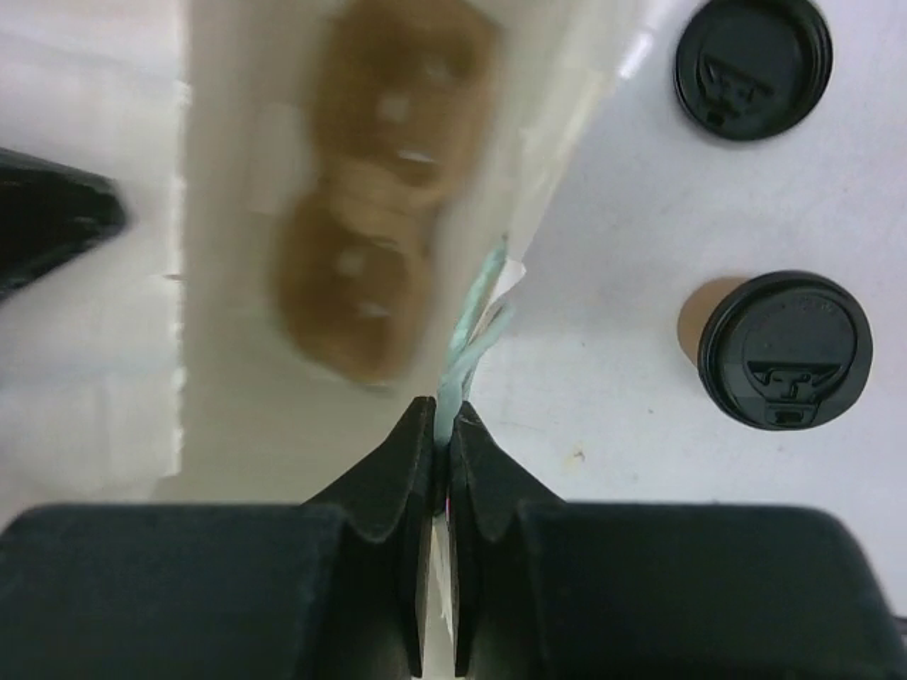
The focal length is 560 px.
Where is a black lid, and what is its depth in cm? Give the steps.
Position in the image: (754, 57)
Edge pixels: (676, 70), (829, 70)
Size in the image = 829 - 676 = 153 px
Actual size ≈ 8.8 cm
Depth = focal length × actual size / size in the image = 560 × 8.8 / 153 = 32.2 cm
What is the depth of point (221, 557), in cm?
3.1
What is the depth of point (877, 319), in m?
0.386
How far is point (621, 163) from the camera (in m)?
0.369
